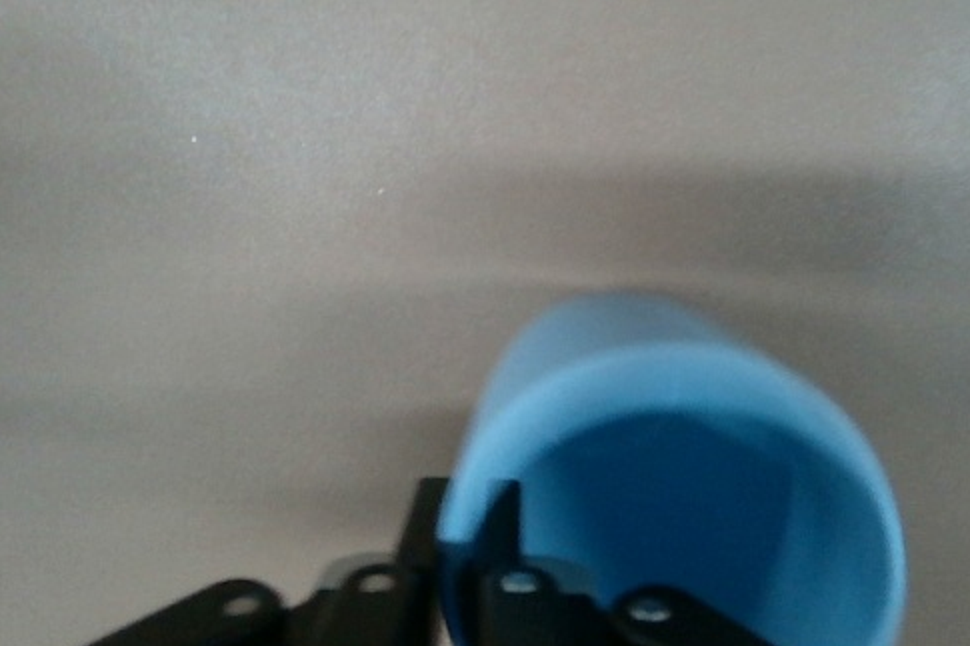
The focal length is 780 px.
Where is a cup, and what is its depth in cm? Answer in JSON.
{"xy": [677, 463], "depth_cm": 22.0}
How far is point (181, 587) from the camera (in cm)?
24.2
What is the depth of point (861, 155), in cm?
22.0
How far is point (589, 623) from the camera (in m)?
0.117
